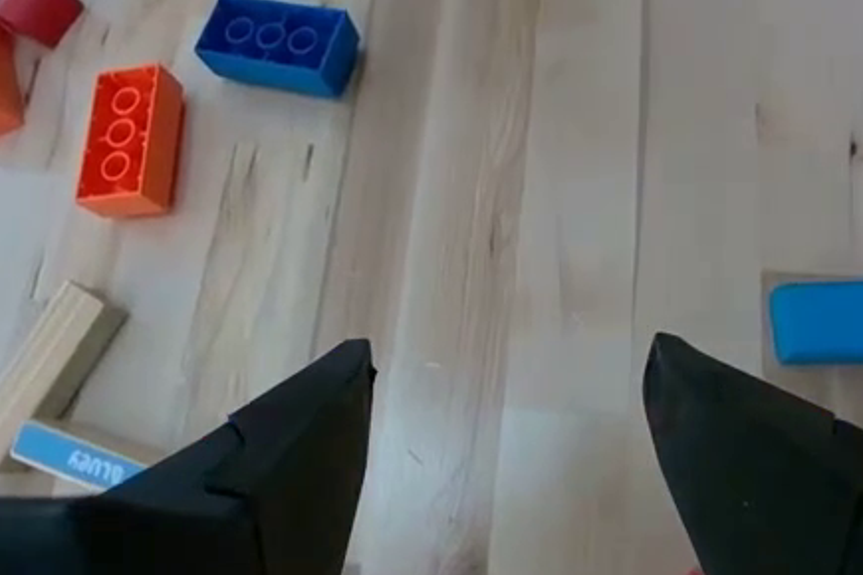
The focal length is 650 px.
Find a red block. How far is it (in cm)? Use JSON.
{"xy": [36, 8], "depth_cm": 31.9}
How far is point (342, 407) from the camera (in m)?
0.085
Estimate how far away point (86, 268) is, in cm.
28.3
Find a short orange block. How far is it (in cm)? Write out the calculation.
Location: (137, 106)
Opposite edges: (121, 217), (146, 66)
Size in the image = sqrt((146 - 121)^2 + (217 - 66)^2) = 153 px
True size: about 6.8 cm
Distance = focal length * true size / size in the image = 650 * 6.8 / 153 = 28.9 cm
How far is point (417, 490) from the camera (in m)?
0.226
